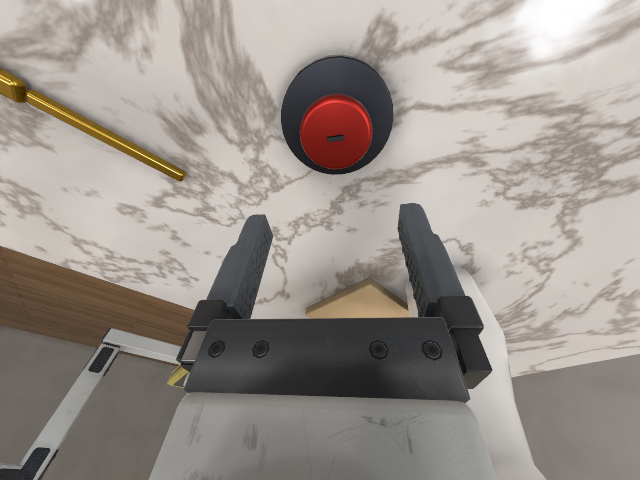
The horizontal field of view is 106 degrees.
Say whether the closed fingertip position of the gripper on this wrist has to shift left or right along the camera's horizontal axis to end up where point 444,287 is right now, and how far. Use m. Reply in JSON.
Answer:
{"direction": "right", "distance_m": 0.036}

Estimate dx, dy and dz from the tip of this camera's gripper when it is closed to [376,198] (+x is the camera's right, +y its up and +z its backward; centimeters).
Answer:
(6.0, 3.9, -15.4)

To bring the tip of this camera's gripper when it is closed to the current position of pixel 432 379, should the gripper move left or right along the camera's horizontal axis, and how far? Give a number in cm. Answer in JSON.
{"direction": "right", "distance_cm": 2.0}

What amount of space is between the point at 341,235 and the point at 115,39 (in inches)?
11.10

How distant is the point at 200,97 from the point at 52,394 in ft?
16.228

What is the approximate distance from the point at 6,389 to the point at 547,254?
5.232 metres

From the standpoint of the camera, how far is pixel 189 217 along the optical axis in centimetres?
32.5

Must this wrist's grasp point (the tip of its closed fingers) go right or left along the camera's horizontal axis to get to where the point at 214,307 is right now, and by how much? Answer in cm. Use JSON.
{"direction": "left", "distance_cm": 4.4}

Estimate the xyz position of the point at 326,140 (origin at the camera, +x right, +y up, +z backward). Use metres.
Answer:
(0.005, 0.082, -0.200)

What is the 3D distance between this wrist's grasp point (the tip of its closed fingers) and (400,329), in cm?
7.5

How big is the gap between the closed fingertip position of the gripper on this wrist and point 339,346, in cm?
7.6

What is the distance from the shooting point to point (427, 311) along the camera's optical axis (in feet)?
0.277

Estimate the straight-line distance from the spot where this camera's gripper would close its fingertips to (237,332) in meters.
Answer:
0.076

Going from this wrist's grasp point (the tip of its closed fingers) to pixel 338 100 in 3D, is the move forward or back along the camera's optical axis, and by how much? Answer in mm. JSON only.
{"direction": "forward", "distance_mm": 49}

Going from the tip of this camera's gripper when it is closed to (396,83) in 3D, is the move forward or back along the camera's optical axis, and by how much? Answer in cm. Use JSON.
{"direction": "forward", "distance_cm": 7.1}

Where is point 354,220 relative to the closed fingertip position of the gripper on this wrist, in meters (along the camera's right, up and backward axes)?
(0.038, 0.015, -0.181)

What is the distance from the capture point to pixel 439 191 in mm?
272

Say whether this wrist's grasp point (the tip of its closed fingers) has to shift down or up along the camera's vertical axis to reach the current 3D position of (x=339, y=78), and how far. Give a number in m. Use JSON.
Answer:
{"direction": "up", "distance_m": 0.117}

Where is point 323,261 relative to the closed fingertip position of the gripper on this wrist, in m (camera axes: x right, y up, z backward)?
(-0.001, -0.043, -0.244)

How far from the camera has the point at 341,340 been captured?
0.065 metres
